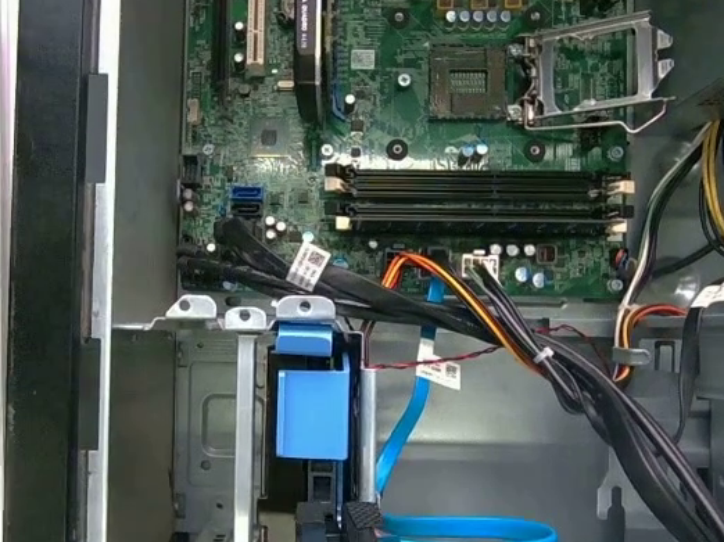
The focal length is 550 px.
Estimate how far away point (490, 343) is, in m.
0.257
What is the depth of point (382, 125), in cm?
30.8
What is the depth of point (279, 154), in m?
0.310
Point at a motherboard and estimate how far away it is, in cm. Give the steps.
Location: (352, 122)
Opposite edges: (183, 138), (626, 138)
Size in the image = 626 − 183 = 443 px
Actual size ≈ 24.5 cm
Depth = focal length × actual size ÷ size in the image = 550 × 24.5 ÷ 443 = 30.4 cm
